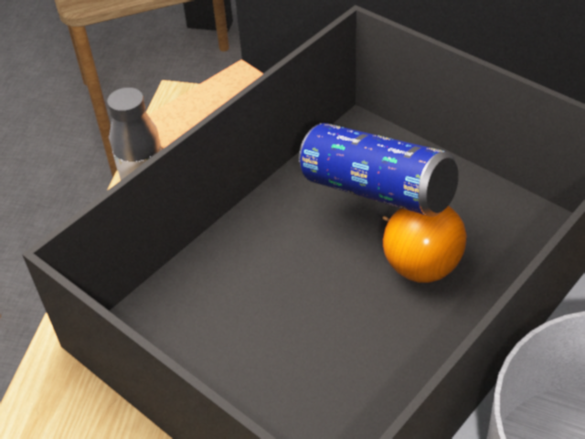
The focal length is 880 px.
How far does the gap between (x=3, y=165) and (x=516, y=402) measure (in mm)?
1752

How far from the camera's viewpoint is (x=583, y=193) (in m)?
0.787

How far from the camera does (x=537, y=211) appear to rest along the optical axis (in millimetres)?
813

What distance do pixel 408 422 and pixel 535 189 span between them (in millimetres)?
354

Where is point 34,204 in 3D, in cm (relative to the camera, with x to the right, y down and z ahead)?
(-60.4, -3.5, 206.2)

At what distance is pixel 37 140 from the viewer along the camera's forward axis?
221.5cm

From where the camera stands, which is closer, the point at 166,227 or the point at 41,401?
the point at 41,401

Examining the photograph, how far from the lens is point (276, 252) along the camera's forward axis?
0.794m

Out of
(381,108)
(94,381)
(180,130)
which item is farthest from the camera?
(381,108)

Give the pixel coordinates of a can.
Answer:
[379,168]

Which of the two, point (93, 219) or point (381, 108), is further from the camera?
point (381, 108)

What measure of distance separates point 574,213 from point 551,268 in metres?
0.044

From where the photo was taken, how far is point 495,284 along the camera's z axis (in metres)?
0.758

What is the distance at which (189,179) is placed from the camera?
760 millimetres

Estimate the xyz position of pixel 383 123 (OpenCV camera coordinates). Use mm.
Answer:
(93, -99, 906)

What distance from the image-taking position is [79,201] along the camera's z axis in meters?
2.062

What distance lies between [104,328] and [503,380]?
0.278 m

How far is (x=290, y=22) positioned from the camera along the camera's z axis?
1.273 meters
